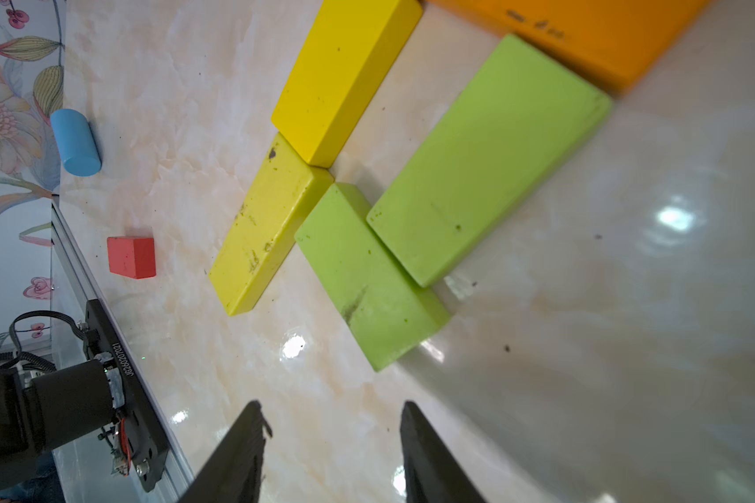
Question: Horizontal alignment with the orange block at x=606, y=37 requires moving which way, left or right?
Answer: right

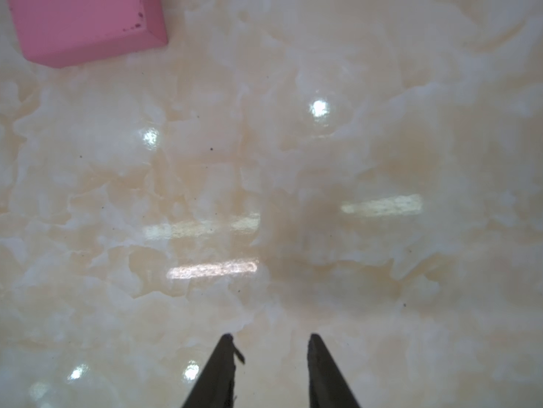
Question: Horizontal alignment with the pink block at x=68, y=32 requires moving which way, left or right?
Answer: left

